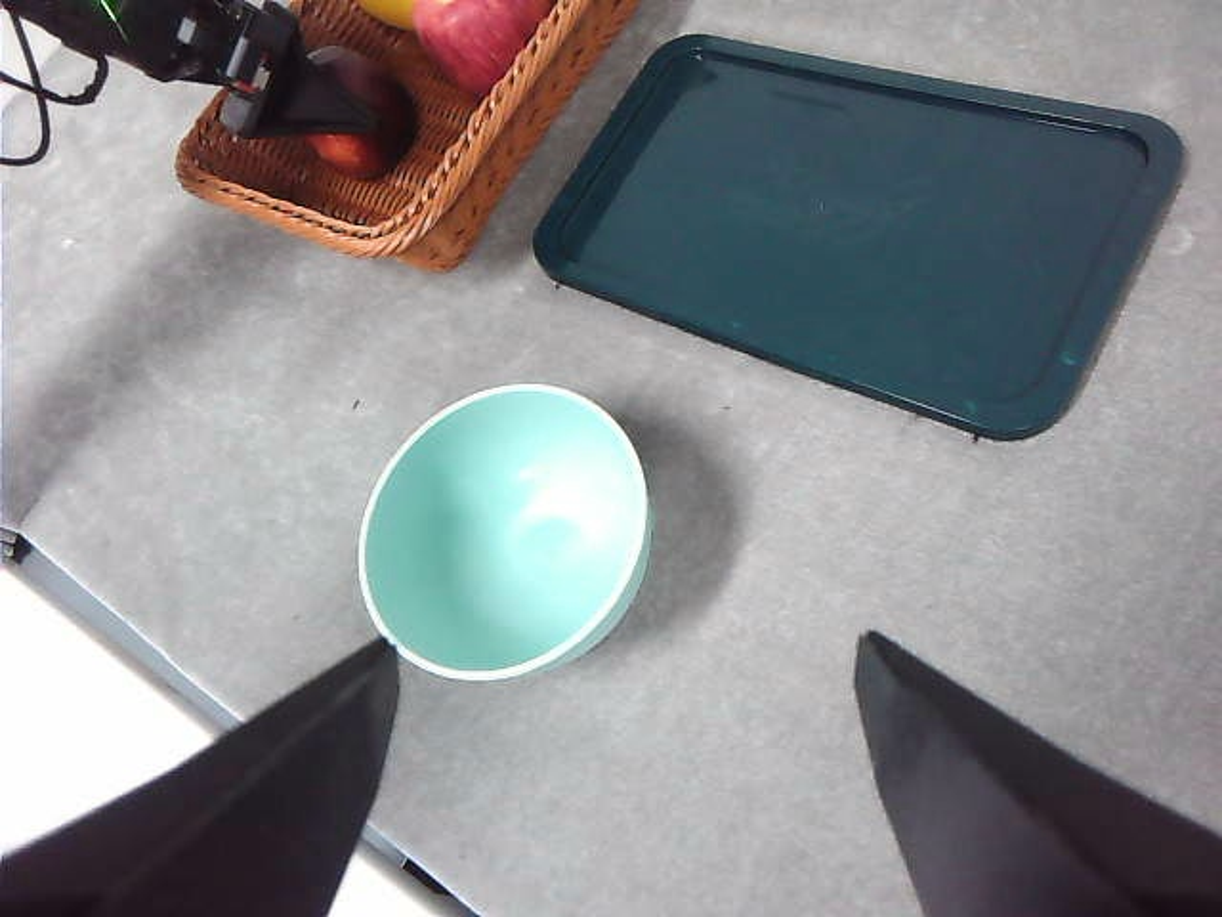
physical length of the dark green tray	27.0 cm
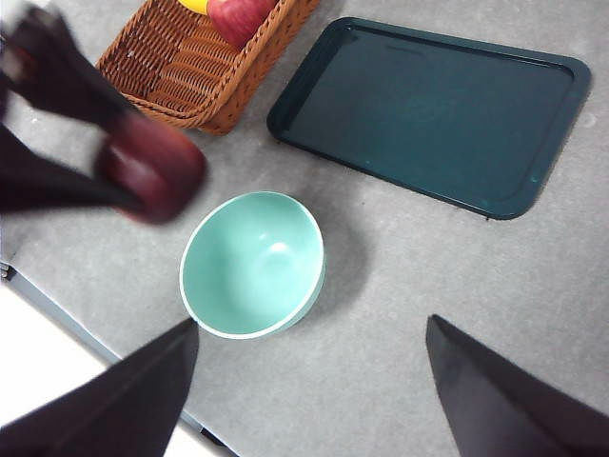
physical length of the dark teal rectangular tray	27.2 cm
